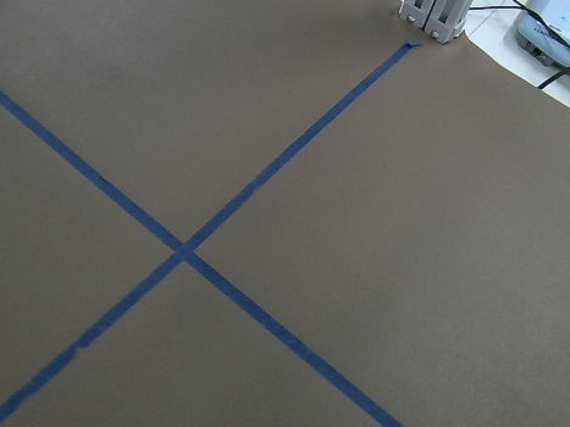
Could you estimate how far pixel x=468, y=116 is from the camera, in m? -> about 0.566 m
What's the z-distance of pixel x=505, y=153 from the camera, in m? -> about 0.546 m
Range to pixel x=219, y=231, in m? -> about 0.460 m
